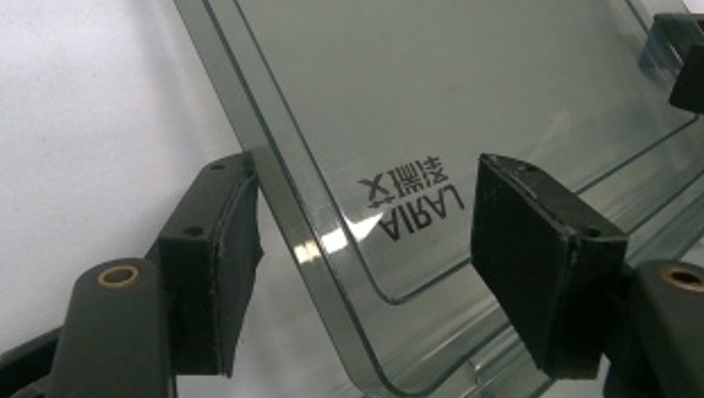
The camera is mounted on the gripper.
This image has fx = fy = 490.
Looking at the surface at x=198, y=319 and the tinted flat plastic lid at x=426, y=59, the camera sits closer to the surface at x=198, y=319.
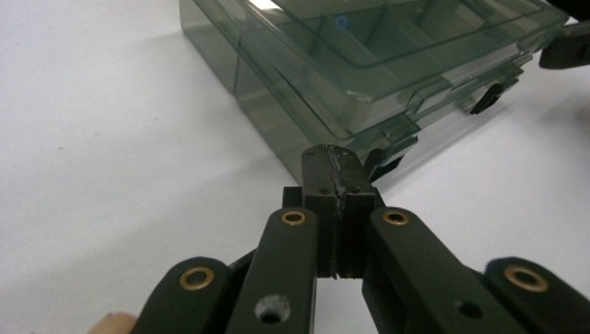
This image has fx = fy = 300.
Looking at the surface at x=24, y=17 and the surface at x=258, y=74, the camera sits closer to the surface at x=258, y=74.
